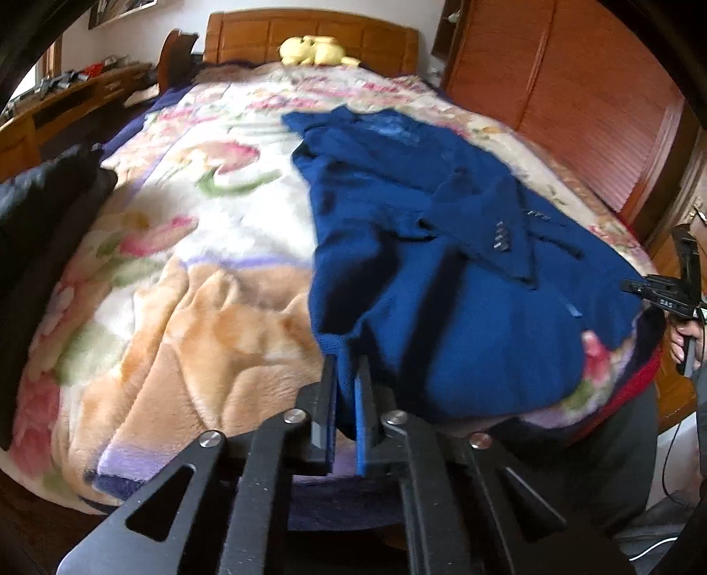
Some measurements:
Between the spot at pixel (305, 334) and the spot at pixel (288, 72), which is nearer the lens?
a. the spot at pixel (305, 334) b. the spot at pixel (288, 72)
a

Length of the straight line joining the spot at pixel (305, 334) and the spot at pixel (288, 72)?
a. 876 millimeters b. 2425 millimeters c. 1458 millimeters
c

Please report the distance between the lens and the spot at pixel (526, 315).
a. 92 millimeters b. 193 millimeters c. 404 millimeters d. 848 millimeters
b

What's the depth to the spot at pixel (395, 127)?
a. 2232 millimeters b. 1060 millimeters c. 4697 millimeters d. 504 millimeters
d

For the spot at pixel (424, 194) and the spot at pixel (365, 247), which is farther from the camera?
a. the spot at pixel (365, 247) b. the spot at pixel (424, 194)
b

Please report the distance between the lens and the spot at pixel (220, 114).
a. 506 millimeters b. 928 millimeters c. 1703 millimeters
a

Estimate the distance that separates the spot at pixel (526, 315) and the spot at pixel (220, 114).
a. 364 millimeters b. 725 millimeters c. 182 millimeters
b

